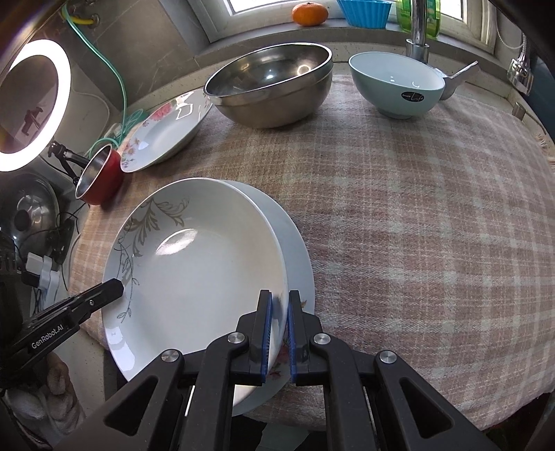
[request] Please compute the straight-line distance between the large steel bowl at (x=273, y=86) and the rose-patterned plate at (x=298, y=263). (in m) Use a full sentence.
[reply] The large steel bowl at (x=273, y=86) and the rose-patterned plate at (x=298, y=263) are 0.144 metres apart.
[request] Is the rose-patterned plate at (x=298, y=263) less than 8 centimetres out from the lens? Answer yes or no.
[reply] No
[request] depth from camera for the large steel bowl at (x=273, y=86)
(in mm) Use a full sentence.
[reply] Relative to the camera, the large steel bowl at (x=273, y=86) sits at a depth of 146 millimetres.
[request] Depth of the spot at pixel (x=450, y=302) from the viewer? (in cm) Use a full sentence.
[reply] The spot at pixel (x=450, y=302) is at a depth of 12.3 centimetres.
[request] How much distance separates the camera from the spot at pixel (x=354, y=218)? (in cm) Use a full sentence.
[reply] The range from the camera to the spot at pixel (x=354, y=218) is 16.8 centimetres.
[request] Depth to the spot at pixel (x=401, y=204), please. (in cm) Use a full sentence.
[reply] In this image, the depth of the spot at pixel (x=401, y=204) is roughly 16.1 centimetres.
